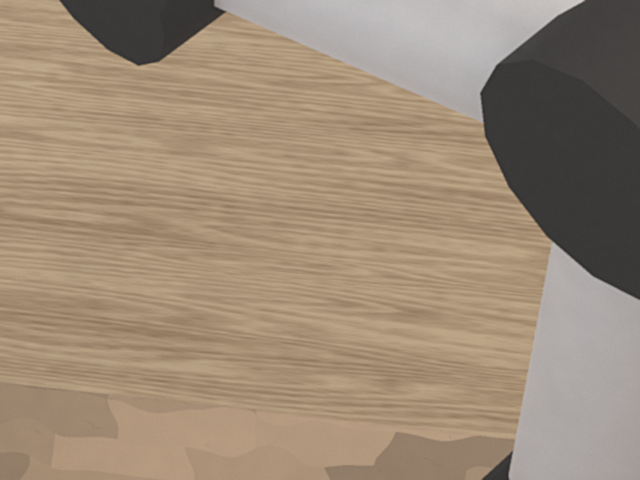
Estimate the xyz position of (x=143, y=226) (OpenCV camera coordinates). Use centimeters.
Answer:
(-16.9, -1.3, 193.6)

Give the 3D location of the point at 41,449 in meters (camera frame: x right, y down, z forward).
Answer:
(-0.150, 0.113, 1.086)

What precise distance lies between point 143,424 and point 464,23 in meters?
0.51

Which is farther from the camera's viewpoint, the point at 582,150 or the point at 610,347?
the point at 610,347

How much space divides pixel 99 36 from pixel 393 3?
0.483 ft

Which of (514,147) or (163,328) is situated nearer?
(514,147)

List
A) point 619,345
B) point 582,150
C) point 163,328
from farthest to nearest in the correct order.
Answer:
point 163,328 → point 619,345 → point 582,150

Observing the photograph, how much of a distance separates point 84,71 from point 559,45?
147.7 centimetres

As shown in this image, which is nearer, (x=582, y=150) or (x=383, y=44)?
(x=582, y=150)

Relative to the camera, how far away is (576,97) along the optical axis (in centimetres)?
58.0

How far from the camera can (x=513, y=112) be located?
24.17 inches

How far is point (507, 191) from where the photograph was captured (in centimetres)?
196.1

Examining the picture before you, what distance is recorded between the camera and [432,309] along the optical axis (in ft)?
6.21

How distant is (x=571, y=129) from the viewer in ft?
1.95

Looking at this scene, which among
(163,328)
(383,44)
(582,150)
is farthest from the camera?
(163,328)

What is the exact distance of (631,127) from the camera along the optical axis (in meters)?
0.57

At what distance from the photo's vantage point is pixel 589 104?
57.7 cm

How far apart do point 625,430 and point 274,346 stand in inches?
44.67

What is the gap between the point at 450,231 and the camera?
193.7cm

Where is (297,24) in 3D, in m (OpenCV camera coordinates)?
(-0.008, -0.072, 0.677)

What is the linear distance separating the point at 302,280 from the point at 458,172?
0.20 meters

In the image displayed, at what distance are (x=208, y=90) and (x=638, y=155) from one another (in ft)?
4.80

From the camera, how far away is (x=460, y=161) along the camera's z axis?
1978 mm
